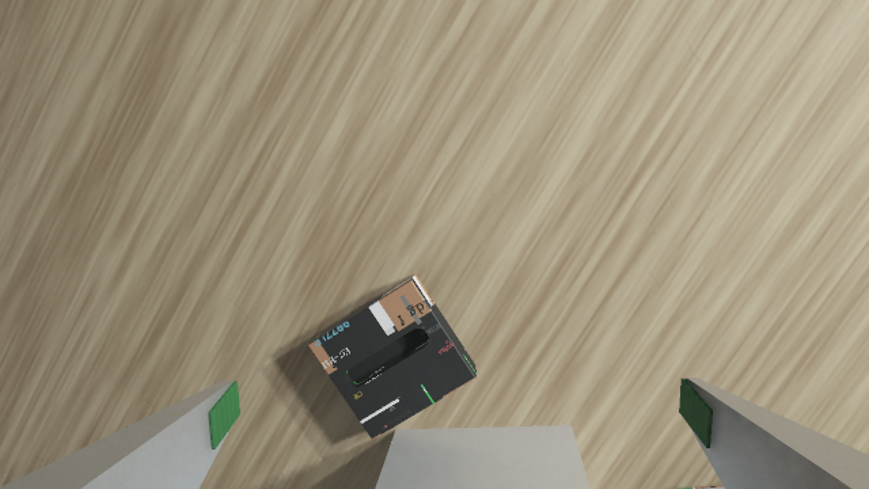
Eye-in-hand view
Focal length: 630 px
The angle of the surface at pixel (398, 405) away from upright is 90°.
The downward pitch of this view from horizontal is 81°.
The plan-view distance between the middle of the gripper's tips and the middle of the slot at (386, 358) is 7 centimeters.
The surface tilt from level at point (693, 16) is 0°.
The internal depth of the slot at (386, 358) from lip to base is 1 centimeter.
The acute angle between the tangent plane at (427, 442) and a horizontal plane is 90°.
